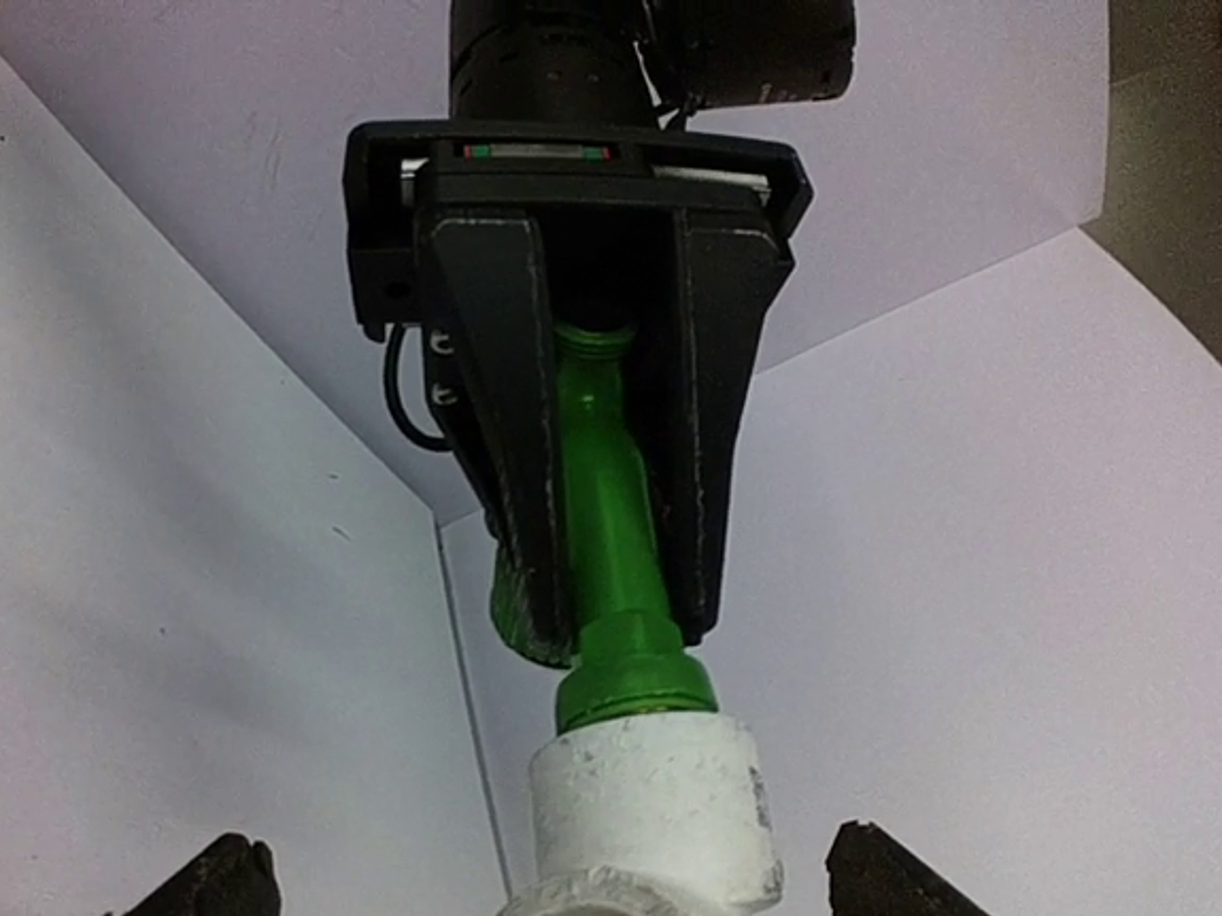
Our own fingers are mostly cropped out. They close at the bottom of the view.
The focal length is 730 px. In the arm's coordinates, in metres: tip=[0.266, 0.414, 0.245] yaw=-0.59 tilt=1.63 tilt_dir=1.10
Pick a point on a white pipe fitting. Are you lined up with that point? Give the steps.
White pipe fitting: pixel (655, 855)
Spot straight below the gripper: (564, 877)
Offset right in the image ≈ -0.004 m
Offset up in the image ≈ -0.006 m (measured parallel to the ground, though from here the point appears above the landing spot)
Image right, in the arm's axes = (cos(yaw), sin(yaw)) = (cos(-0.59), sin(-0.59)) = (0.831, -0.556)
Image up, in the arm's axes = (-sin(yaw), cos(yaw)) = (0.556, 0.831)
Move = offset right × image right + offset up × image up = -0.004 × (0.831, -0.556) + (-0.006) × (0.556, 0.831) = (-0.007, -0.003) m
Goal = tip + move = (0.266, 0.414) + (-0.007, -0.003) = (0.259, 0.411) m
Length of the move = √((-0.007)² + (-0.003)²) = 0.008 m
Lined up (within 0.02 m)? 0.008 < 0.02, so yes
